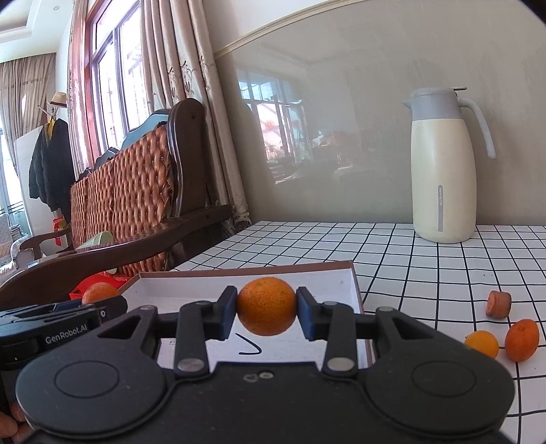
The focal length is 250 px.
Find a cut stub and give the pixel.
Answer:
[499,304]

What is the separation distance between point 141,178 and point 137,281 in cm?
49.2

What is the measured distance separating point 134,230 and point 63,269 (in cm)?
43.4

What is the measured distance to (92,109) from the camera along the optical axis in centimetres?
151.7

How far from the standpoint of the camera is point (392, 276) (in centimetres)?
32.4

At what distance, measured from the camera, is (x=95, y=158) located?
62.85 inches

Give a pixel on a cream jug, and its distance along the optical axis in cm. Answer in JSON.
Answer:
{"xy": [444, 167], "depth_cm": 33.3}

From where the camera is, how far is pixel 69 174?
1643 mm

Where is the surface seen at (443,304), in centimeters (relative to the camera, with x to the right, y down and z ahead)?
(20.6, 8.5, 23.7)

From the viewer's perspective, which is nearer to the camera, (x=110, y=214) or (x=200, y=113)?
(x=200, y=113)

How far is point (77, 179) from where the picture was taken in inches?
64.21

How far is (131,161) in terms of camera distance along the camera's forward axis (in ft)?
2.596

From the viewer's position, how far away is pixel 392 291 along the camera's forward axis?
0.956ft

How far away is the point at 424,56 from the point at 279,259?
53.2 centimetres

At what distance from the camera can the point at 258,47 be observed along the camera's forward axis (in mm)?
575

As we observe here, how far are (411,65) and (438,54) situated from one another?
0.074m

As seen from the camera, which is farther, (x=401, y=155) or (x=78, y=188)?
(x=78, y=188)

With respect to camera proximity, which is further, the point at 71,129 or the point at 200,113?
the point at 71,129

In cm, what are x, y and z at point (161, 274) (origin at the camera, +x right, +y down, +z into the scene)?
(-16.3, 6.6, 36.7)
